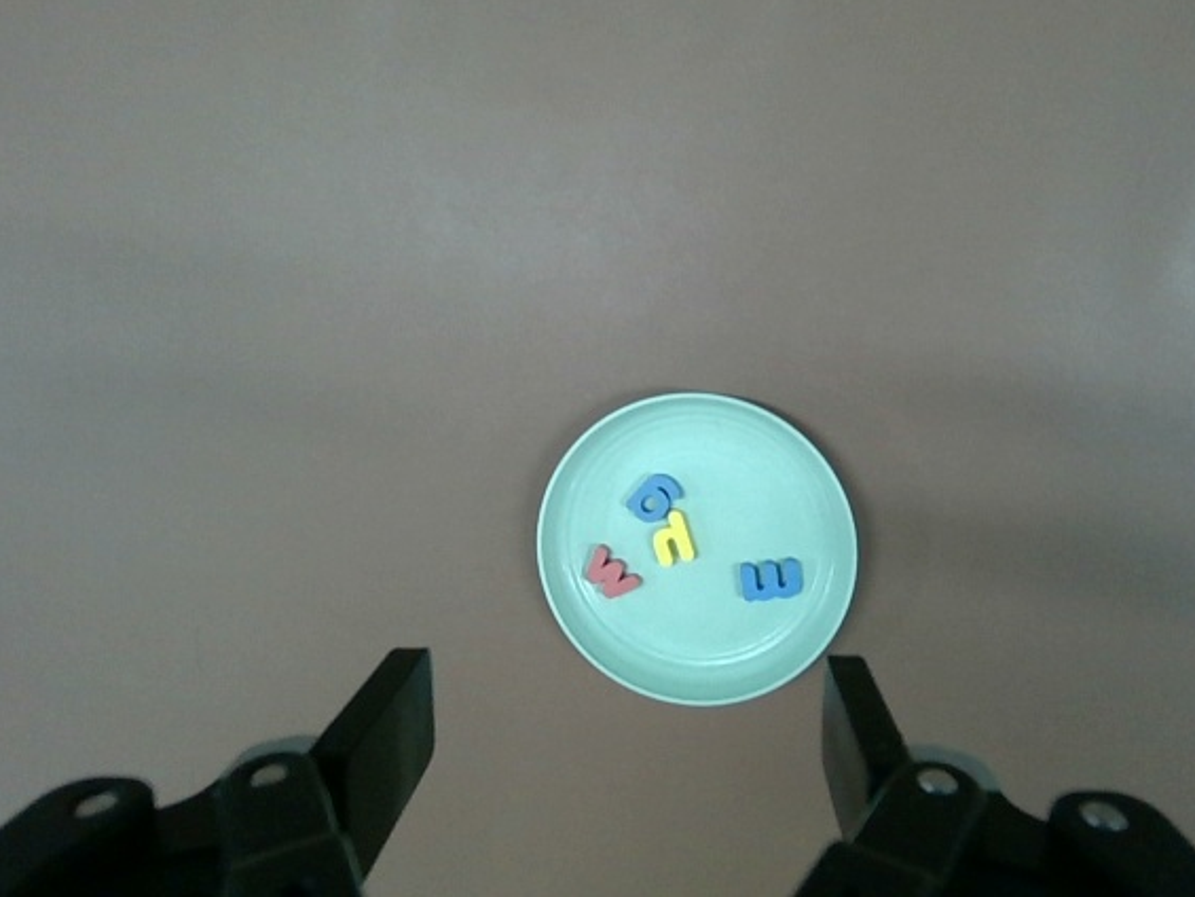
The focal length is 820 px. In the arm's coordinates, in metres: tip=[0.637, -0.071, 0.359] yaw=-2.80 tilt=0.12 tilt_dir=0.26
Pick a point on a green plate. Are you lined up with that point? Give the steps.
Green plate: at (699, 637)
Going straight down, the gripper lands at: (729, 451)
Error right in the picture: about -0.021 m
Error up in the picture: about -0.123 m
Picture right, in the arm's axes = (cos(yaw), sin(yaw)) = (cos(-2.80), sin(-2.80)) = (-0.942, -0.335)
Picture up, in the arm's axes = (-sin(yaw), cos(yaw)) = (0.335, -0.942)
Move = error right * picture right + error up * picture up = -0.021 * (-0.942, -0.335) + (-0.123) * (0.335, -0.942) = (-0.021, 0.123) m
New position = tip + move = (0.637, -0.071) + (-0.021, 0.123) = (0.616, 0.052) m
Distance to move = sqrt((-0.021)^2 + 0.123^2) = 0.125 m
Lined up (within 0.02 m)? 0.125 >= 0.02, so no
